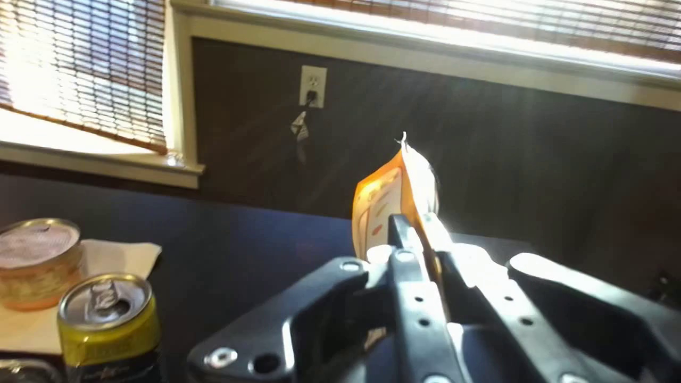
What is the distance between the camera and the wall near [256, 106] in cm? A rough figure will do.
110 centimeters.
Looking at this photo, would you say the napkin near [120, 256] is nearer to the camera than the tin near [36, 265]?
No.
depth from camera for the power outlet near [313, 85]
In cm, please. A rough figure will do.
107 centimeters.
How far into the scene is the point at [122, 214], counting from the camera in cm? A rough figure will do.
62 centimeters.
